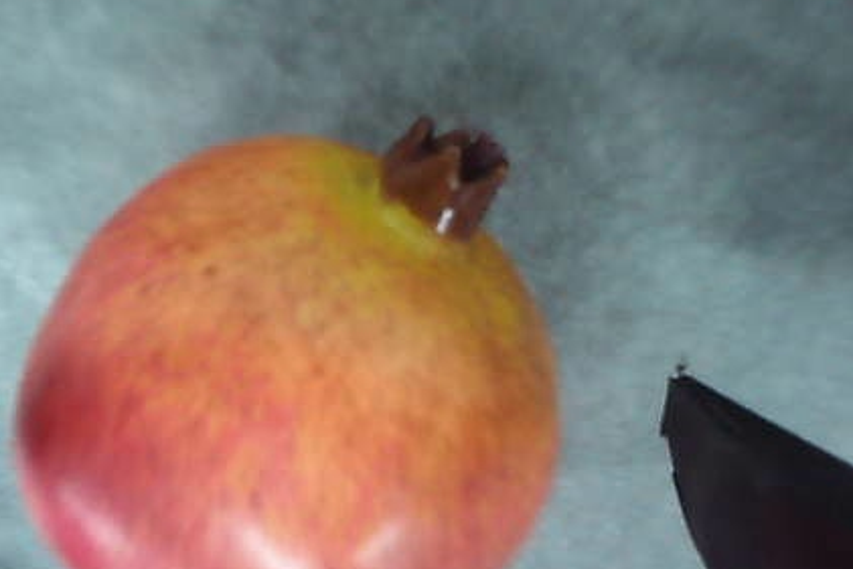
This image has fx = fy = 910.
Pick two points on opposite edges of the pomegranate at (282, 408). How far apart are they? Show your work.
Real size ≈ 7.2 cm
Endpoints: (18, 439), (556, 377)
Size in pixels = √((556 − 18)² + (439 − 377)²) = 542 px
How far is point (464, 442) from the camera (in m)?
0.110
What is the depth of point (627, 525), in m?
0.176
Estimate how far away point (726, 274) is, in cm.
15.4
